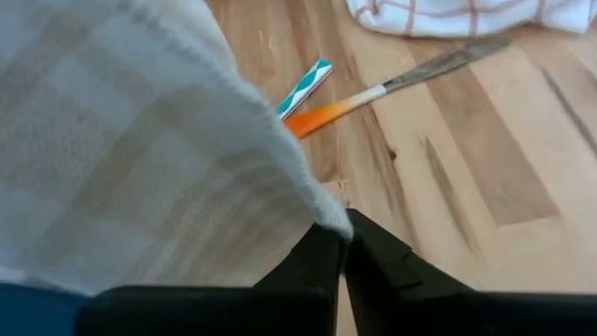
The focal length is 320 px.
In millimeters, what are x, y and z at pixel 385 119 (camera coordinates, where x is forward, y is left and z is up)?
(273, -75, 41)

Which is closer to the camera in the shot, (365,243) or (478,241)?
(365,243)

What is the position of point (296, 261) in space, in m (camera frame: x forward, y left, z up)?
(0.068, 0.000, -0.020)

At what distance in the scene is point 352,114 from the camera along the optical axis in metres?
0.280

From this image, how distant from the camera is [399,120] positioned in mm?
271

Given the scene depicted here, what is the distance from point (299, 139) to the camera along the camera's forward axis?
0.274m

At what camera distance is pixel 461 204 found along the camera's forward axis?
0.225 meters

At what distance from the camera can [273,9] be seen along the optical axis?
0.381 metres

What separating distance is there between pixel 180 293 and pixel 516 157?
0.888 ft

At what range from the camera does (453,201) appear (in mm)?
227

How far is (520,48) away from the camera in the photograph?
0.971ft

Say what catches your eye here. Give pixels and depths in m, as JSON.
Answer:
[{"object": "towel", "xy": [323, 218], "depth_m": 0.093}]

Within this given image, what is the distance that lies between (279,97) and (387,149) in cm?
11.2

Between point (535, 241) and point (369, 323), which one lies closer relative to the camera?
point (369, 323)

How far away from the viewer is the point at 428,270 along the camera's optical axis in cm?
6.3

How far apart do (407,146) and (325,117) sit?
2.91 inches

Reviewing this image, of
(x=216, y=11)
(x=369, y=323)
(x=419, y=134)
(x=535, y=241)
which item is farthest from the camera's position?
(x=216, y=11)

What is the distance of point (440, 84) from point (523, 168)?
0.329 feet
